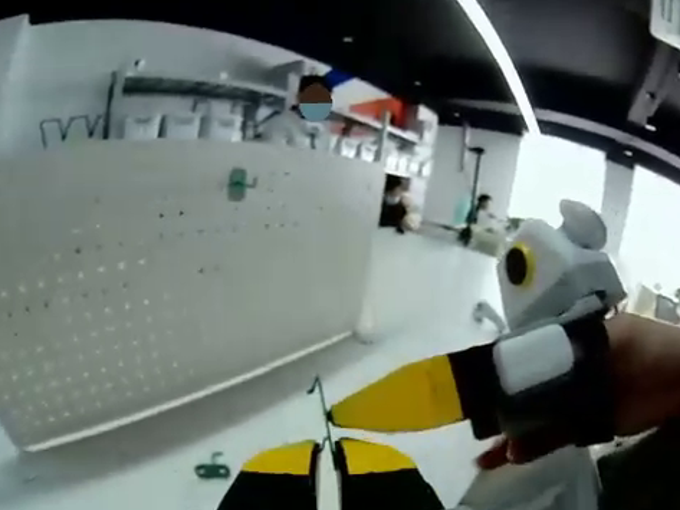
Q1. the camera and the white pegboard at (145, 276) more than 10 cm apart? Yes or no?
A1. Yes

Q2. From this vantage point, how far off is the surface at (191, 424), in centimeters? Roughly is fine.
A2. 34 cm

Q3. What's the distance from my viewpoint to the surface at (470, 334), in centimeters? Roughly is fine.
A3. 74 cm

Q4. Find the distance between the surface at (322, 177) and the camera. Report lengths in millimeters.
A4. 484 mm

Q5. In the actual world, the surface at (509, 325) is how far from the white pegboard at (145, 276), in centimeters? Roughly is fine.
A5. 37 cm

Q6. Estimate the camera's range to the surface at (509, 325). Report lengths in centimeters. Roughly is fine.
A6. 17 cm

